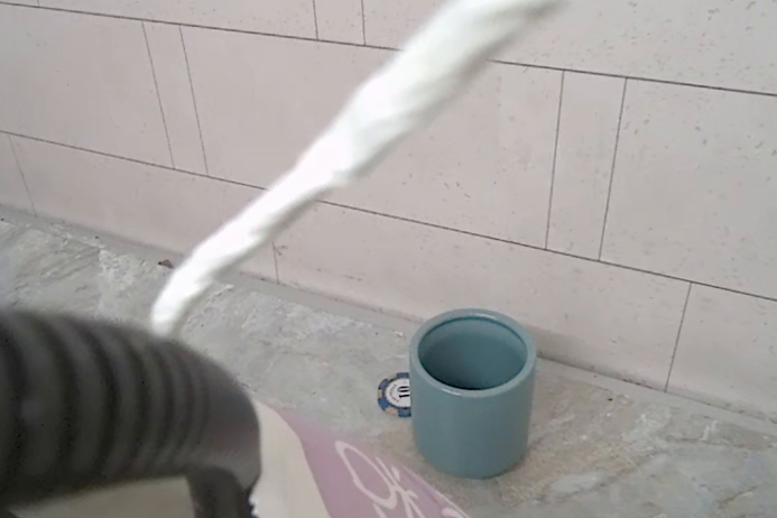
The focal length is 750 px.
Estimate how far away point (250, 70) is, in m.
0.57
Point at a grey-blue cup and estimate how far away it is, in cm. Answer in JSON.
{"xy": [472, 350], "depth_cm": 48.6}
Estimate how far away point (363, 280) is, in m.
0.64
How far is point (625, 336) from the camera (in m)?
0.55
